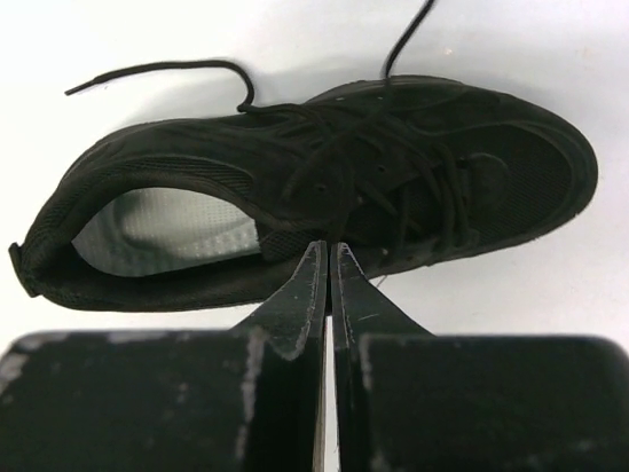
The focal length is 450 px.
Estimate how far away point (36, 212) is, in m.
0.27
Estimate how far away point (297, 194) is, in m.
0.17
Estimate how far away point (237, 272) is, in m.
0.19
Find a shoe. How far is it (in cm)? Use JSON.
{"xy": [181, 213], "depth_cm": 22.3}
